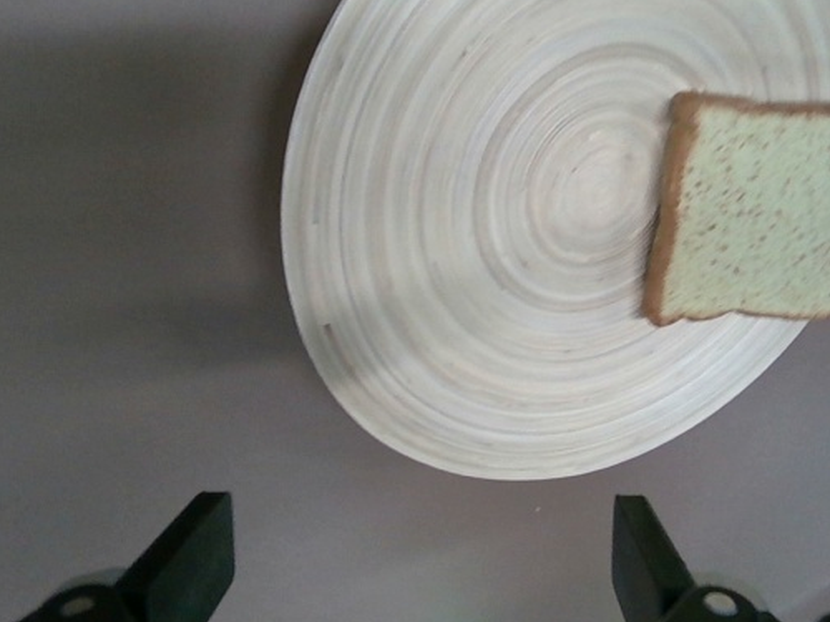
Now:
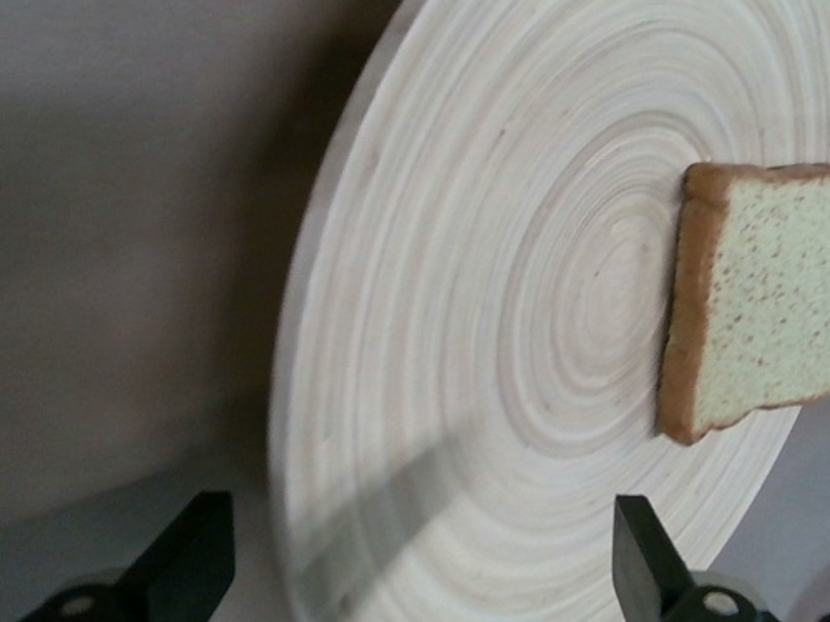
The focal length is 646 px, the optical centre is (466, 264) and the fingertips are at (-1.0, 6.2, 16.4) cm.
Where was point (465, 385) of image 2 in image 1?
[443, 228]
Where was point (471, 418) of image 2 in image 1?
[449, 254]
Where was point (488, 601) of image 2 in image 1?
[458, 386]
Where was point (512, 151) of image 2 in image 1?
[476, 66]
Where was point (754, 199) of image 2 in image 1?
[727, 125]
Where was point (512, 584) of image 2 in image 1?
[481, 383]
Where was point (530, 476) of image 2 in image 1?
[505, 312]
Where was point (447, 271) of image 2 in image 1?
[421, 143]
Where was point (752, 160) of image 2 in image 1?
[754, 93]
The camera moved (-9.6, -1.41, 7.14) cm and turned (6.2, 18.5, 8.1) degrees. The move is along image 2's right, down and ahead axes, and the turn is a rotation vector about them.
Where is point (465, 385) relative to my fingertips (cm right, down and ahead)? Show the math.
In image 1: (443, 228)
Lens distortion: small
Without the rotation = (443, 228) rotated by (-6.2, -18.5, -8.1) degrees = (224, 318)
Shift in x = 224 - 465 = -241 px
Pixels from centre = 224 - 466 = -242 px
Depth = (focal length * move right - pixels from centre * move ahead) / shift = (646 * (-9.6) - (-242) * 7.14) / (-241) = (-6201.6 - (-1727.88)) / (-241) = -4473.72 / (-241) = 18.6 cm
Right of the camera = (x - centre x) * depth / focal length = (465 - 466) * 18.6 / 646 = 0.0 cm
Down from the camera = (y - centre y) * depth / focal length = (385 - 264) * 18.6 / 646 = 3.5 cm
Offset = (right, down, depth) - fingertips = (0.0, 3.5, 18.6) - (-1.0, 6.2, 16.4) = (1.0, -2.7, 2.2) cm
Between the fingers? no
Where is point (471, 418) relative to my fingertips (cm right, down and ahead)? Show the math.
In image 1: (449, 254)
Lens distortion: small
Without the rotation = (449, 254) rotated by (-6.2, -18.5, -8.1) degrees = (235, 344)
Shift in x = 235 - 471 = -236 px
Pixels from centre = 235 - 466 = -231 px
Depth = (focal length * move right - pixels from centre * move ahead) / shift = (646 * (-9.6) - (-231) * 7.14) / (-236) = (-6201.6 - (-1649.34)) / (-236) = -4552.26 / (-236) = 19.3 cm
Right of the camera = (x - centre x) * depth / focal length = (471 - 466) * 19.3 / 646 = 0.1 cm
Down from the camera = (y - centre y) * depth / focal length = (418 - 264) * 19.3 / 646 = 4.6 cm
Offset = (right, down, depth) - fingertips = (0.1, 4.6, 19.3) - (-1.0, 6.2, 16.4) = (1.1, -1.6, 2.9) cm
Between the fingers? no
